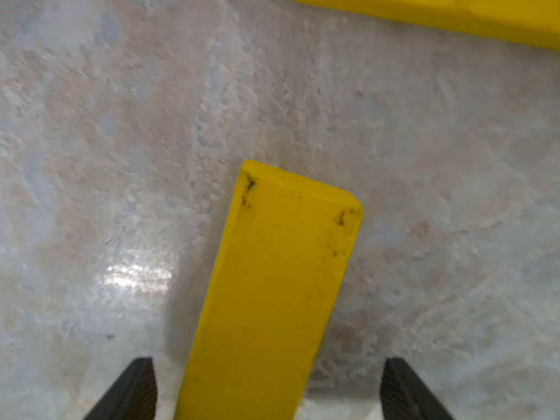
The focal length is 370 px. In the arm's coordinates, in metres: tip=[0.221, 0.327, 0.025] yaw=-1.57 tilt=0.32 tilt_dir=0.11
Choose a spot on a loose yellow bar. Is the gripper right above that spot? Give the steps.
Loose yellow bar: at (269, 293)
Going straight down, the gripper lands at: (275, 378)
Offset right in the image ≈ -0.002 m
Offset up in the image ≈ 0.024 m
Image right, in the arm's axes = (cos(yaw), sin(yaw)) = (cos(-1.57), sin(-1.57)) = (0.001, -1.000)
Image up, in the arm's axes = (-sin(yaw), cos(yaw)) = (1.000, 0.001)
Move = offset right × image right + offset up × image up = -0.002 × (0.001, -1.000) + 0.024 × (1.000, 0.001) = (0.024, 0.002) m
Goal = tip + move = (0.221, 0.327) + (0.024, 0.002) = (0.245, 0.329) m
Distance to move = √(0.024² + 0.002²) = 0.024 m
Lined up (within 0.02 m)? 0.024 ≥ 0.02, so no
